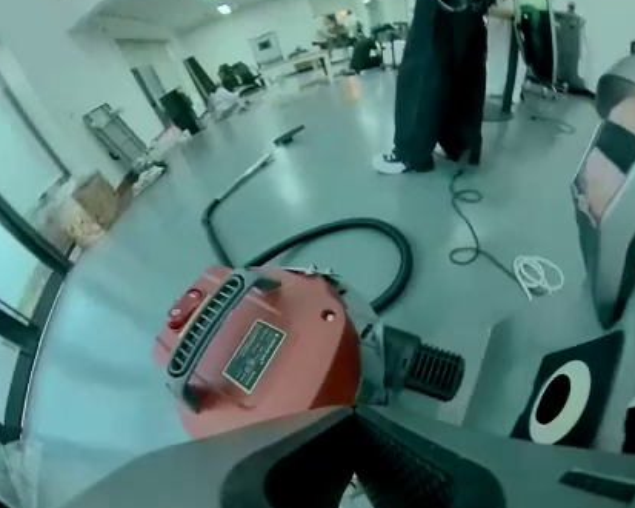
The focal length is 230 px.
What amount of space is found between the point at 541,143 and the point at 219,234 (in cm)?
189.8

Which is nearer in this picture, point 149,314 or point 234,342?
point 234,342

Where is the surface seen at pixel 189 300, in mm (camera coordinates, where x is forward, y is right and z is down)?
(276, -161, 54)

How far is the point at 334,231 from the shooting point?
90.6 centimetres

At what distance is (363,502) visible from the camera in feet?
1.033

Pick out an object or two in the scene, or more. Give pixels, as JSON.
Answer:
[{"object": "person", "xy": [455, 26]}]

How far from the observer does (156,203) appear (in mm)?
1855

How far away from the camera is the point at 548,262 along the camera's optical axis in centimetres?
54.2

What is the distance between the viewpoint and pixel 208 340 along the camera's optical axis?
0.179 metres

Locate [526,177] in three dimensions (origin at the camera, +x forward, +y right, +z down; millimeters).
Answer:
(824, 940, -398)

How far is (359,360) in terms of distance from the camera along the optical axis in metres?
0.192

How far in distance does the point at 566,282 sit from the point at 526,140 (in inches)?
41.95

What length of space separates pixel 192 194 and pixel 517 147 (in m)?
2.095

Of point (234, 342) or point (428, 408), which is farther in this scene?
point (428, 408)

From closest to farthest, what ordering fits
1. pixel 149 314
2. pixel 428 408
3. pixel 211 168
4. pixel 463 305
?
1. pixel 428 408
2. pixel 463 305
3. pixel 149 314
4. pixel 211 168

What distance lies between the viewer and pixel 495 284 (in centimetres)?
56.7

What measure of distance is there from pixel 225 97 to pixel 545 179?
5604mm

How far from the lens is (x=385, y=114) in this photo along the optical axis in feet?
5.411
